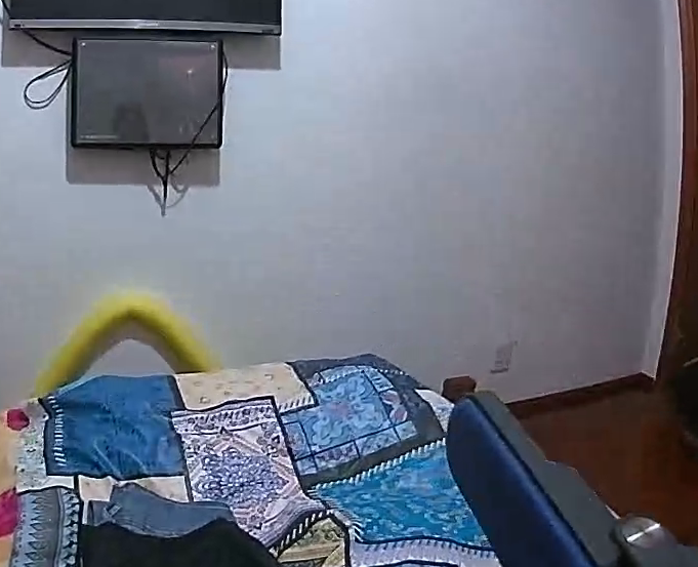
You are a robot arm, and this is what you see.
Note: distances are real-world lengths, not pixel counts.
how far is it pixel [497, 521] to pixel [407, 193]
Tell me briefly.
Around 183.8 cm, point to point.
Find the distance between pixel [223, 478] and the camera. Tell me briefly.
87.4 cm or so.
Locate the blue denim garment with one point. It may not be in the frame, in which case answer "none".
[159, 508]
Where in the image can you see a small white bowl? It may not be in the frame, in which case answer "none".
none
